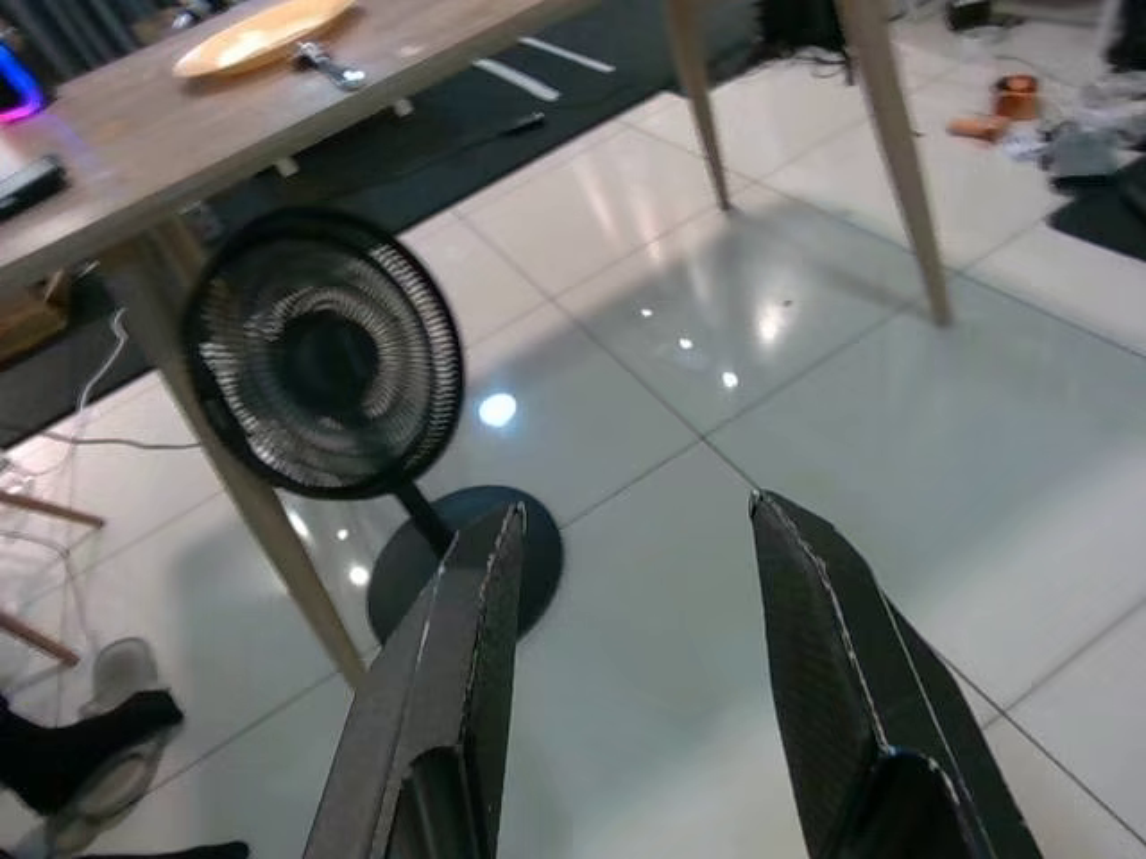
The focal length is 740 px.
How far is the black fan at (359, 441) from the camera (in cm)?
81.7
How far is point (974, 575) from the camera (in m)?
0.873
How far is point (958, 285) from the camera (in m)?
1.220
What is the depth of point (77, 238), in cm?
55.3
